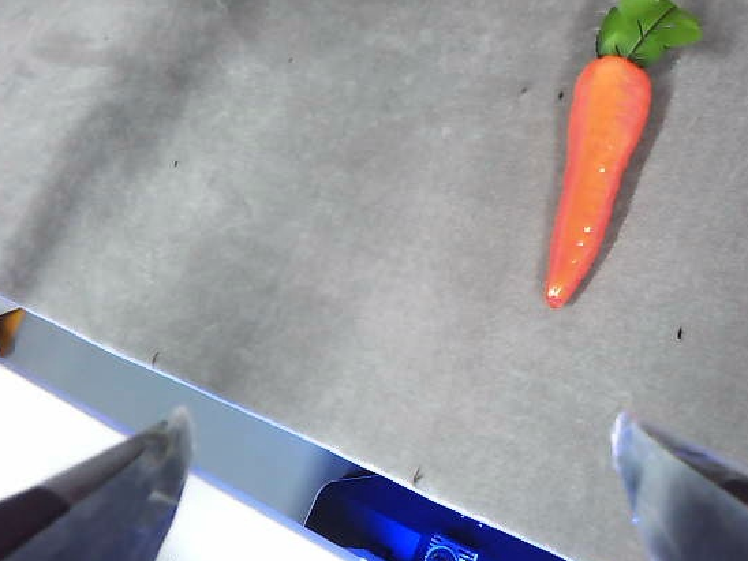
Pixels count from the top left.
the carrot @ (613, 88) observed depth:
332 millimetres.
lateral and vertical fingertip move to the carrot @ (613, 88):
Right 111 millimetres and up 65 millimetres.
